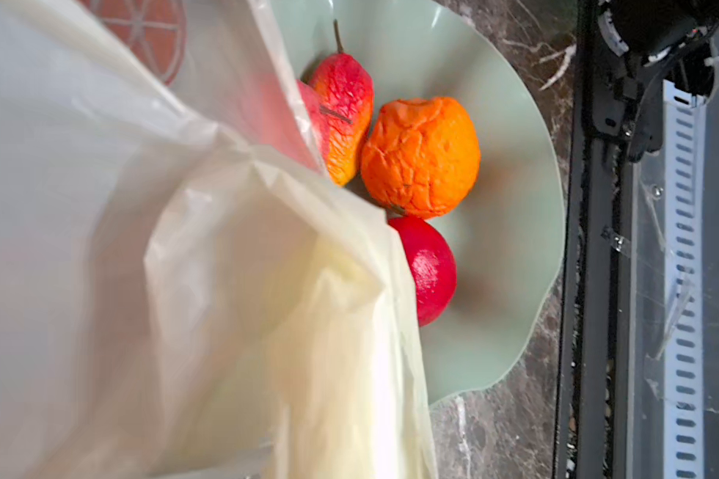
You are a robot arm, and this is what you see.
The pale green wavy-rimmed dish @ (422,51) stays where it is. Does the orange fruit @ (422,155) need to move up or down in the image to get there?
Up
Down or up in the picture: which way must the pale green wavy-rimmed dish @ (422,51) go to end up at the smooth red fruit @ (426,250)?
Down
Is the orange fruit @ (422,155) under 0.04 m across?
No
